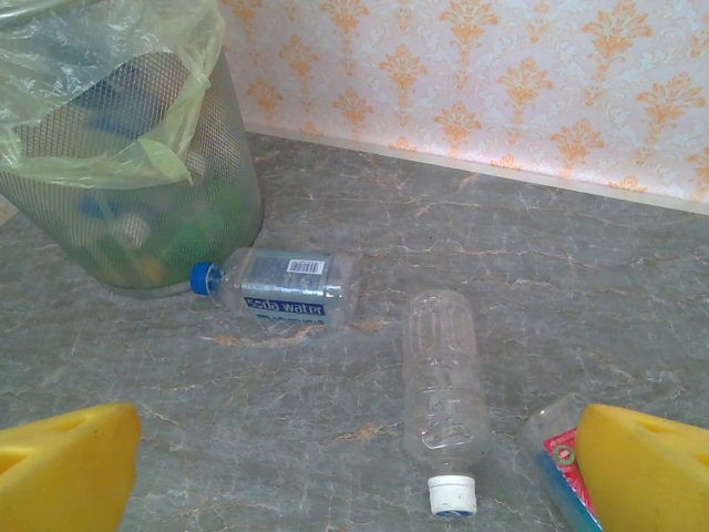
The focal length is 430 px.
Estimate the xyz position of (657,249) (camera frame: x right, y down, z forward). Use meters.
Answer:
(0.306, -0.013, 0.440)

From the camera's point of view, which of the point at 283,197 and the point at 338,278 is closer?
the point at 338,278

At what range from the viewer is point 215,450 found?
0.352 metres

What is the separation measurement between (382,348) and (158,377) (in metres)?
0.208

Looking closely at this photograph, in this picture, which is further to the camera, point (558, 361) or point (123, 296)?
point (123, 296)

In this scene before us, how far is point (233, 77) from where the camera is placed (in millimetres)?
628

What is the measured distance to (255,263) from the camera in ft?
1.315

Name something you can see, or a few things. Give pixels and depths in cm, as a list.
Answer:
- blue-capped bottle [284,286]: 38.1 cm
- white-capped bottle [443,388]: 31.1 cm

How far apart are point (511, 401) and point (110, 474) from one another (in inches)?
13.08

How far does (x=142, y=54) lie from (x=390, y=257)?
289mm

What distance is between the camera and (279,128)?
0.651m

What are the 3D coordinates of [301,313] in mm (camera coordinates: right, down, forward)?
(-52, 46, 393)

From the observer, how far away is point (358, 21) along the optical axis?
501mm

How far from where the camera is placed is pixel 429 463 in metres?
0.299

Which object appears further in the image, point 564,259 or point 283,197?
point 283,197

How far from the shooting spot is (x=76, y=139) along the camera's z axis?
27.9cm

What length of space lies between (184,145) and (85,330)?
0.236 meters

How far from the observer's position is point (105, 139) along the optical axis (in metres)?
0.293
